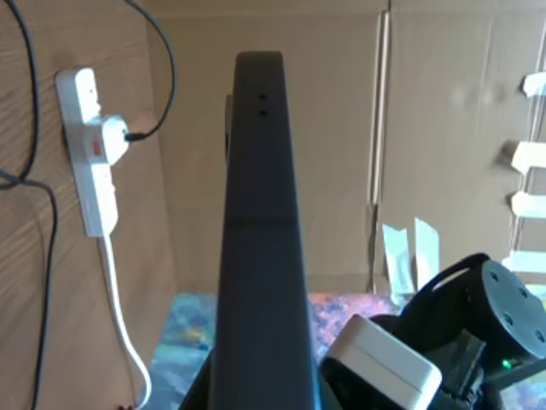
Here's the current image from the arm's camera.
Q1. I'm wondering how far the spot at pixel (403, 222) is from the phone at (265, 224). Give it in centimeters. Digits only.
A1. 101.2

Q2. Please determine how far apart the spot at pixel (520, 138) and the spot at pixel (45, 162) are. Give it in centimeters. Digits only.
A2. 86.6

Q3. How far back from the lens is the spot at pixel (346, 9) (centimeters)? Digits only.
A3. 89.3

Q4. Has the phone at (265, 224) got more than 3.9 cm of space between it and the camera? True or false?
A4. true

Q5. If I'm looking through this camera, how far away is the spot at pixel (403, 222) (centimeters)? Digits only.
A5. 106.0

Q6. Which has the larger distance to the camera, the spot at pixel (435, 78) or the spot at pixel (445, 340)?
A6. spot at pixel (435, 78)

Q7. Tell me the depth offset from the spot at pixel (45, 162) to the spot at pixel (520, 138). Give it in centimeters. Digits only.
A7. 46.0

Q8. Has the spot at pixel (98, 225) got more than 45 cm of space between it and the camera? True or false?
A8. true

